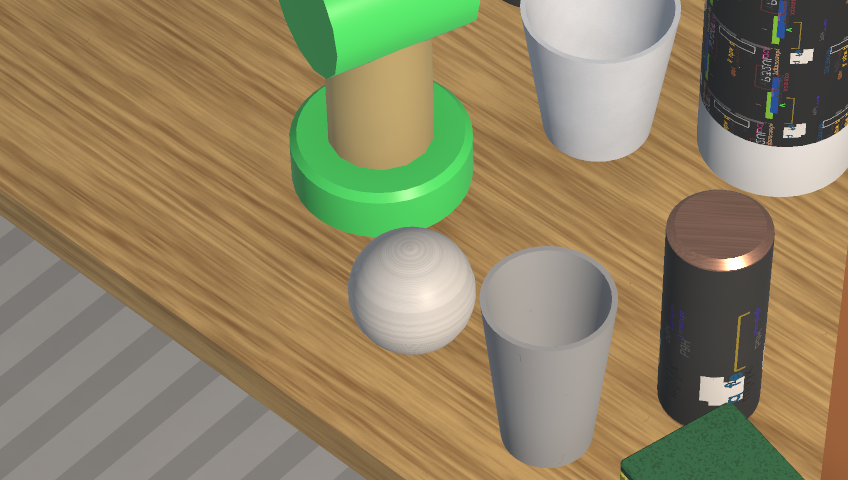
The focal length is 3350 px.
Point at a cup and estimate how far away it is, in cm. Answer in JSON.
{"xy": [599, 91], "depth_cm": 179.2}
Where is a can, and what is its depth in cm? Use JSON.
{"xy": [714, 304], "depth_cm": 164.0}
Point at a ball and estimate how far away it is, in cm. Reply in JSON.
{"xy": [411, 290], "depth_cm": 171.0}
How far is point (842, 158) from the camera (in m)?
1.826
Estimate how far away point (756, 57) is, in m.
1.752
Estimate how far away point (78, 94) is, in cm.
188.8
